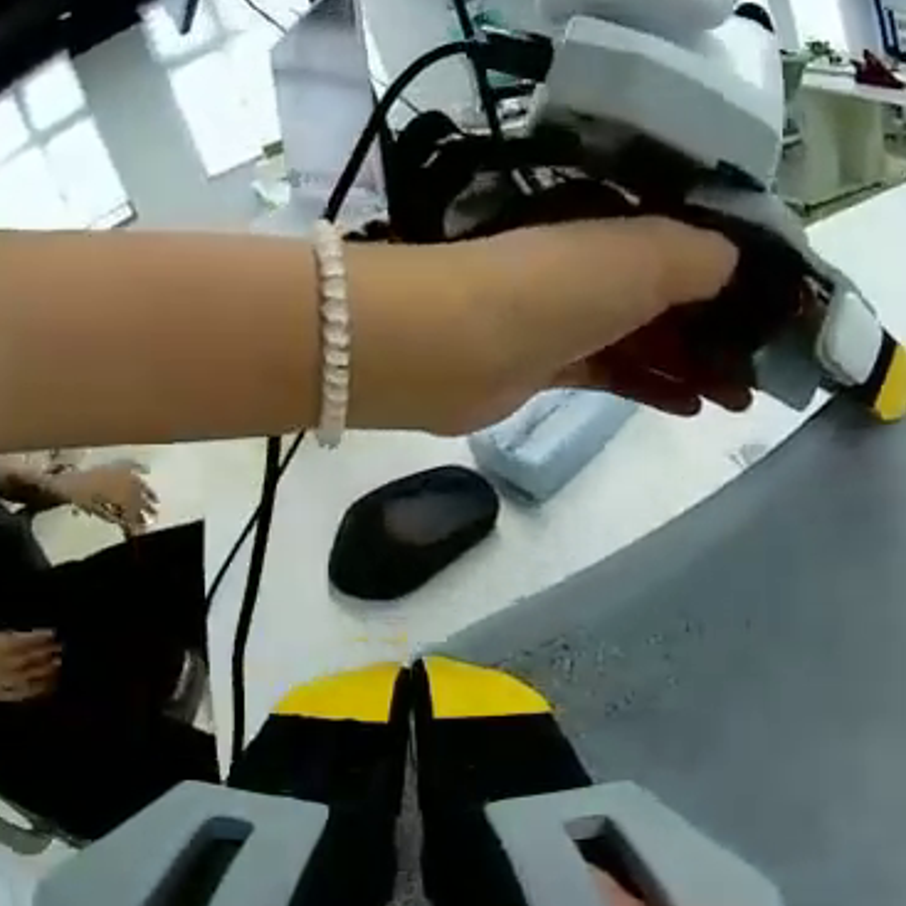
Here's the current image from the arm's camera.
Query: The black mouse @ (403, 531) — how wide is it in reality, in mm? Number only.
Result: 57
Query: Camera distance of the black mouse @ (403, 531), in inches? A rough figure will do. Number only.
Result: 11
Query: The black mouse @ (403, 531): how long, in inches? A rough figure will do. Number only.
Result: 4
